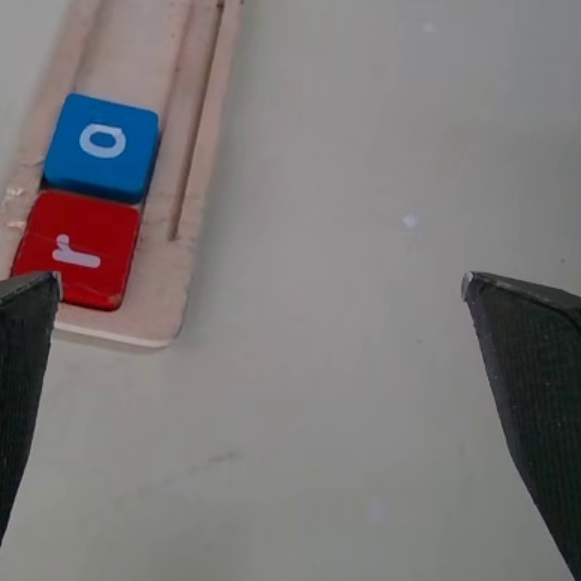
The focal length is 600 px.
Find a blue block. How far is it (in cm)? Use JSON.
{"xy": [101, 156], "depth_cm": 17.4}
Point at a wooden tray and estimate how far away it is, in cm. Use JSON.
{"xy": [147, 38], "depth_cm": 20.6}
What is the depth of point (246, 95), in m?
0.204
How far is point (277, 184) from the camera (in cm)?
19.1
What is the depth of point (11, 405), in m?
0.080
